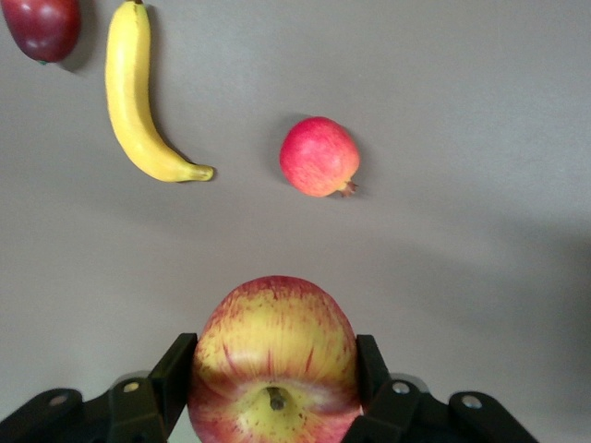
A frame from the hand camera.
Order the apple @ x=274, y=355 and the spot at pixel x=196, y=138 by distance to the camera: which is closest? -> the apple @ x=274, y=355
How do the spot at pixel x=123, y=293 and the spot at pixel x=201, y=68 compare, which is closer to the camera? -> the spot at pixel x=201, y=68
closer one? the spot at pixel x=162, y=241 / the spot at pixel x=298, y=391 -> the spot at pixel x=298, y=391
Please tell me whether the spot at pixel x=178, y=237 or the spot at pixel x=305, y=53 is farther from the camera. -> the spot at pixel x=178, y=237
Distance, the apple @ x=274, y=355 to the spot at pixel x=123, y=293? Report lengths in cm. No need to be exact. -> 43 cm
